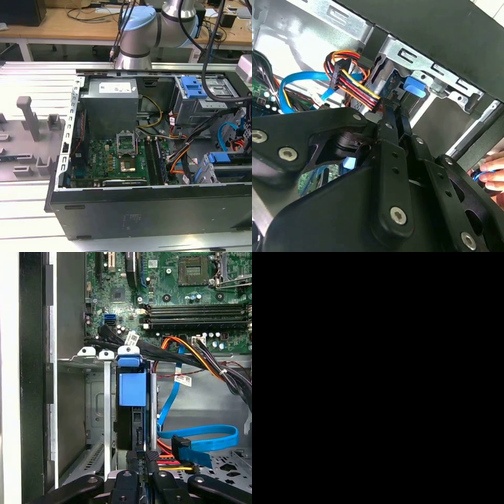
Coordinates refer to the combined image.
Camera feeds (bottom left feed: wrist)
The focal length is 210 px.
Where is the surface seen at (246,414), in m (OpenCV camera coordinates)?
(0.181, 0.055, 0.309)

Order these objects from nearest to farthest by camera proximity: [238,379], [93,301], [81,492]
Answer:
[81,492]
[238,379]
[93,301]

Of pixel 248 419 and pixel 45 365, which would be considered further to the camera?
pixel 248 419

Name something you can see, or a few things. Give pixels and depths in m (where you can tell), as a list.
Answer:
- disk [132, 386]: 0.167 m
- drive cage [71, 409]: 0.254 m
- flat blue data cable [213, 445]

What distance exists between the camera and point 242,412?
310 mm

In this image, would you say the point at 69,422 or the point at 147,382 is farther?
the point at 69,422

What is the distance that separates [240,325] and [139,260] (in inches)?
6.31

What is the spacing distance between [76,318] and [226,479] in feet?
0.867

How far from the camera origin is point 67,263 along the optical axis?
239 mm

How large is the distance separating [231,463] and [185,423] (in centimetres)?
8.0

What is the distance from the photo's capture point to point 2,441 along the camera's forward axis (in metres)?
0.349

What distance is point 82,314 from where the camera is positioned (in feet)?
0.977

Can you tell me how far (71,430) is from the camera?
249mm

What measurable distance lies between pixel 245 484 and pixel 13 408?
1.141 ft

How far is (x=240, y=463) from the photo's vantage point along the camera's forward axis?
0.270 metres

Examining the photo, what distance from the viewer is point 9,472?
1.141ft

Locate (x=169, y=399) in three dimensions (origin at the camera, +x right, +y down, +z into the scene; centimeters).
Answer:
(5.3, 2.6, 25.2)

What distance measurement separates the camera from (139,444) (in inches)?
6.74
